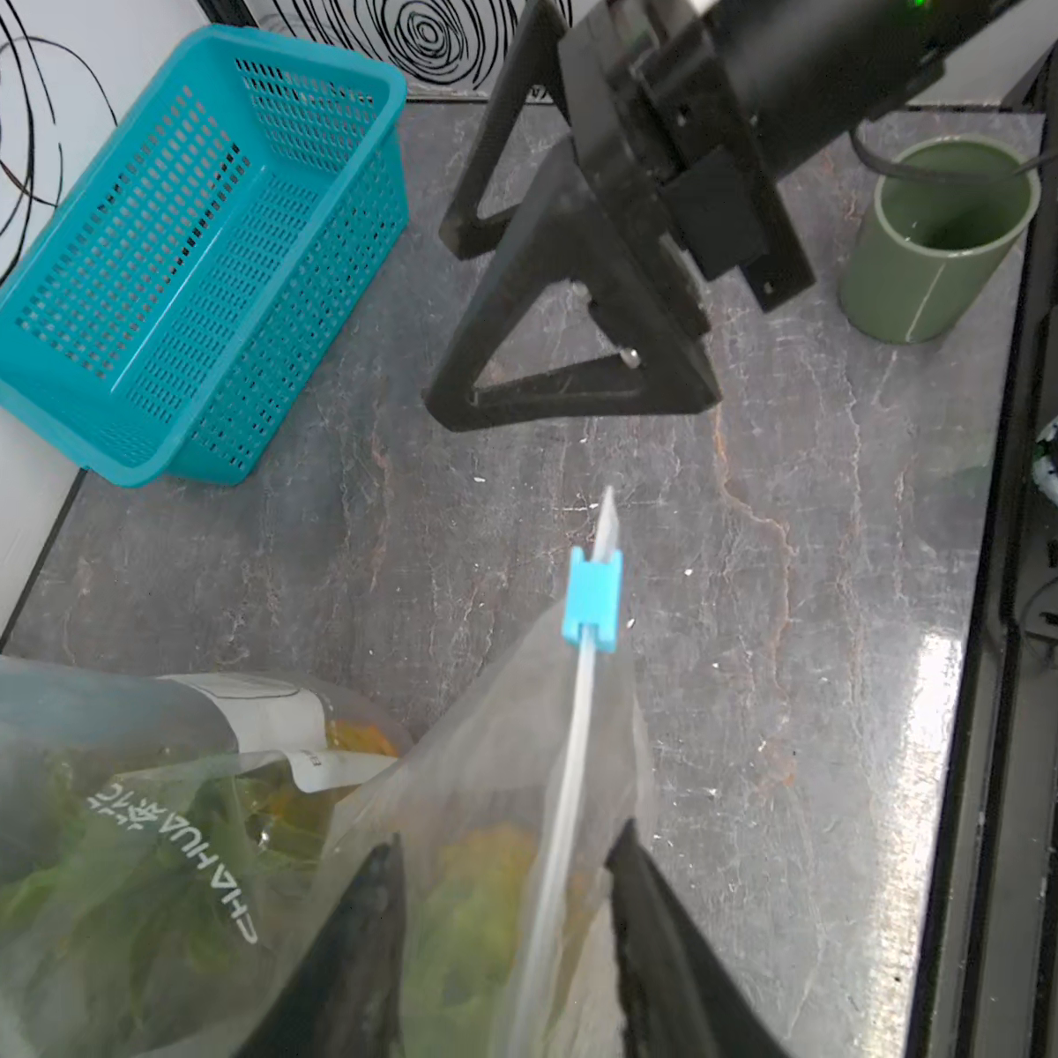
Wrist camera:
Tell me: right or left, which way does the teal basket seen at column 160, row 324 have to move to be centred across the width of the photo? Right
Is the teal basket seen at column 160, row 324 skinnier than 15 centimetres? Nope
